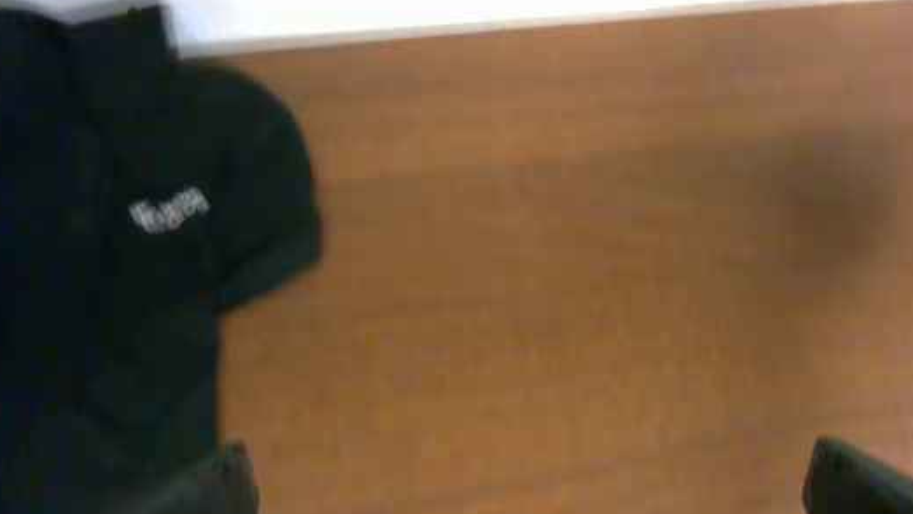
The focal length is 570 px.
teleop check: sideways distance from claw to the black fabric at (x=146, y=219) in centimetres? 27.7 cm to the left.
Need to know: does aligning with the sleeve require a leftward move of the jaws? Return a boolean. True
remaining TCP advance to the black fabric in centimetres? 30.4 cm.
If we only count the gripper's forward direction, how far is the sleeve from the fingertips in centimetres? 31.0 cm.
